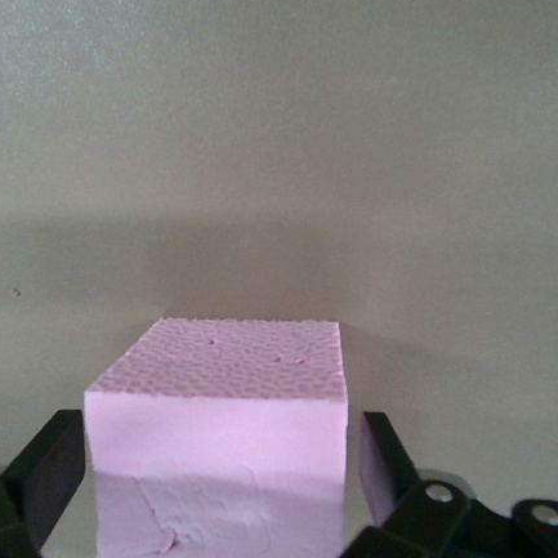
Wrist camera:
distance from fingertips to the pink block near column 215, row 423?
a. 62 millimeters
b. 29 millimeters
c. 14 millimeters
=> a
